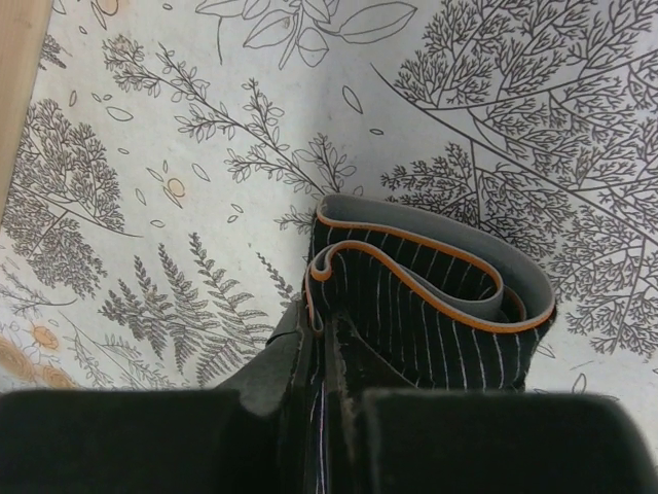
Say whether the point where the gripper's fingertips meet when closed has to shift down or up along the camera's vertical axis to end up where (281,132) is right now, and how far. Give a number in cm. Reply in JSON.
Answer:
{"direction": "up", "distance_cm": 5.6}

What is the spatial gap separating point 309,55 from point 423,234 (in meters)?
0.061

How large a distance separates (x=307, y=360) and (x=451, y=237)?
64 millimetres

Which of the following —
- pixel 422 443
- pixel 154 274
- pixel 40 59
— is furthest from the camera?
pixel 154 274

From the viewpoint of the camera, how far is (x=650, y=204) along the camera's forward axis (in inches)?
4.45

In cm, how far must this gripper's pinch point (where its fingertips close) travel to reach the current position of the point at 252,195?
4.5

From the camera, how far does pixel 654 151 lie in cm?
10.7

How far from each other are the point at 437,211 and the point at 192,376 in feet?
0.504

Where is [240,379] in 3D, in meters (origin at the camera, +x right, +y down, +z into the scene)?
(-0.016, 0.024, 0.080)

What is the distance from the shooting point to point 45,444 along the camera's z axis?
0.103 feet

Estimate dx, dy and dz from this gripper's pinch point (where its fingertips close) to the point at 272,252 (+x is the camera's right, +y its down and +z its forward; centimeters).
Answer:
(-1.7, -1.8, 1.5)

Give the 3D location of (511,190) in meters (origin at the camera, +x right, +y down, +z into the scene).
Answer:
(0.050, -0.015, 0.124)

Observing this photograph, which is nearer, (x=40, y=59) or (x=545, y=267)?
(x=545, y=267)

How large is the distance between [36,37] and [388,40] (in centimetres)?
12.2

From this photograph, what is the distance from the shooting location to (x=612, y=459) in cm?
3.1

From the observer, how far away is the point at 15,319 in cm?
25.7

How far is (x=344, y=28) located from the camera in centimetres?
11.8

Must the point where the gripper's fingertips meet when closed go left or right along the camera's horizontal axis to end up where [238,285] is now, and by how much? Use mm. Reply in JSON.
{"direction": "left", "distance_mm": 33}

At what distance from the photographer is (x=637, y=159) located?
4.30 inches

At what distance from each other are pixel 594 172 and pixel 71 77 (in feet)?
0.559

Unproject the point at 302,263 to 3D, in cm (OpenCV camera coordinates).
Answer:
(-1.0, 0.6, 16.2)

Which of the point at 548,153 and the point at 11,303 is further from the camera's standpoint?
the point at 11,303

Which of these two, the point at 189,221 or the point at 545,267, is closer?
the point at 545,267

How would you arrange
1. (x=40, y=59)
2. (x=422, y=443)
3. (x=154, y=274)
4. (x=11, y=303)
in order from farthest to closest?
1. (x=11, y=303)
2. (x=154, y=274)
3. (x=40, y=59)
4. (x=422, y=443)

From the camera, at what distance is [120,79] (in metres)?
0.150

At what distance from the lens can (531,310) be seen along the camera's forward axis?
0.127 meters

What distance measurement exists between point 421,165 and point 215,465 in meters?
0.111
